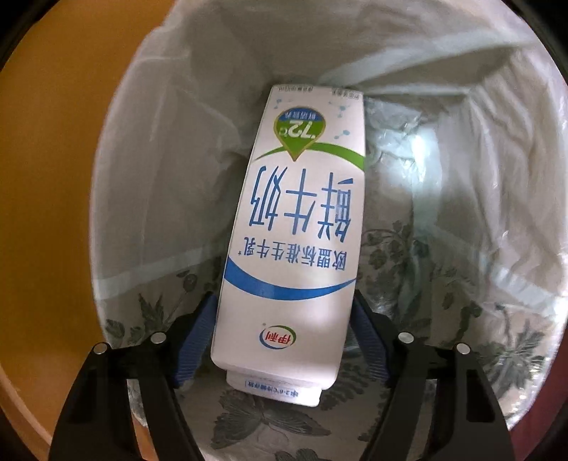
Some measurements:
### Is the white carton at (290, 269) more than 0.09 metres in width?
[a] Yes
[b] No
b

